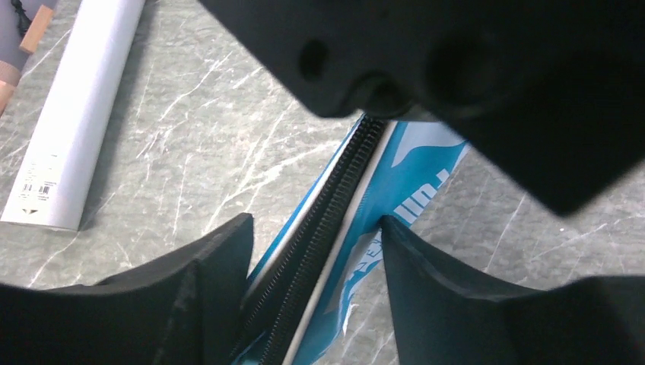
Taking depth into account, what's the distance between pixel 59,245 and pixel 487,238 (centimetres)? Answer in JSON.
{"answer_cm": 49.2}
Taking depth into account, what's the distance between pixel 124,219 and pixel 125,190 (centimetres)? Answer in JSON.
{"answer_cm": 3.6}
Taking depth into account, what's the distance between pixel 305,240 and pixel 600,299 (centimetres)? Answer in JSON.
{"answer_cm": 7.9}
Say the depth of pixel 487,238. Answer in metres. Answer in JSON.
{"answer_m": 0.354}
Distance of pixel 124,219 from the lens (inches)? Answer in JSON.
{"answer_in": 15.4}
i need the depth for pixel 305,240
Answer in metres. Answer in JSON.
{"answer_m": 0.104}
